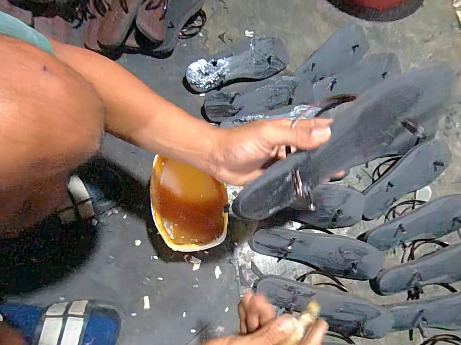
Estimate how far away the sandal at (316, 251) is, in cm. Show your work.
Endpoints: (251, 237), (383, 267)
Real span ≈ 27.4 cm
Apparent span = √((383 - 251)² + (267 - 237)²) = 135 px
Focal length ≈ 260 px
Distance = focal length × real span / apparent span = 260 × 27.4 / 135 = 52.8 cm
